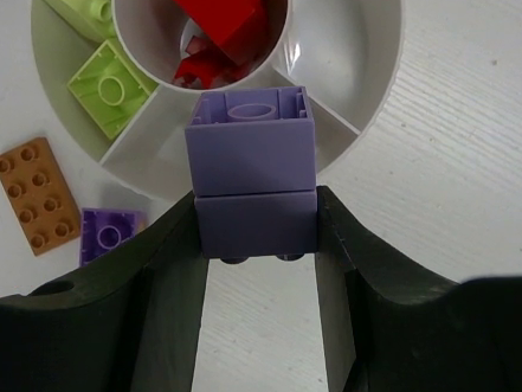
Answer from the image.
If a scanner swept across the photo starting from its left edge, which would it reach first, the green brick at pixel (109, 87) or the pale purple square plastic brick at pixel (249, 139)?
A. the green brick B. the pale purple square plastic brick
A
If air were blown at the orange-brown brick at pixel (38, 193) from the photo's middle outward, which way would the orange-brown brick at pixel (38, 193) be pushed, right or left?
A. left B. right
A
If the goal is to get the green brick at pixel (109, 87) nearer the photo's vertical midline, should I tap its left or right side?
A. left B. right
A
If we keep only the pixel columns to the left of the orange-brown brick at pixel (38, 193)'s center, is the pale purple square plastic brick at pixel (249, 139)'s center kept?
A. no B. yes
A
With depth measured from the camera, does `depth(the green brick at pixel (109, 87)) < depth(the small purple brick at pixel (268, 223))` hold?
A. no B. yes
A
